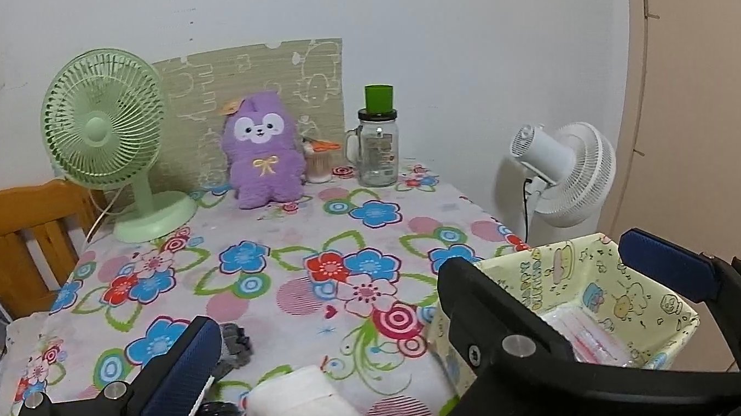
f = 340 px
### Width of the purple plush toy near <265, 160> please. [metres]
~0.122 meters

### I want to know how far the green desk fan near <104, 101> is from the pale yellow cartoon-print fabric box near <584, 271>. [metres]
~0.622 meters

